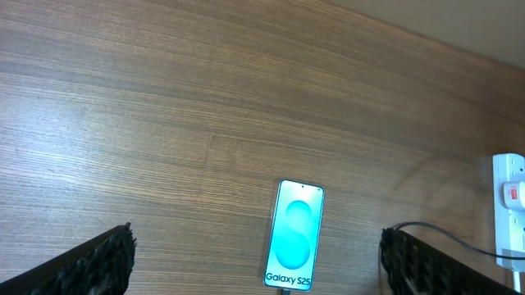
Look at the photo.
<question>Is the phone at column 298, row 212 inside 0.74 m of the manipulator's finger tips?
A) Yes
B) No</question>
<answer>A</answer>
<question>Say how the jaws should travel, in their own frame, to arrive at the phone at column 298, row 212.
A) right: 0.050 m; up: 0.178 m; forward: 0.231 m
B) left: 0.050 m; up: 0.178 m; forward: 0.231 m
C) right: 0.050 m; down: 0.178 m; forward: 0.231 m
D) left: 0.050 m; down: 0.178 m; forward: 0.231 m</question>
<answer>C</answer>
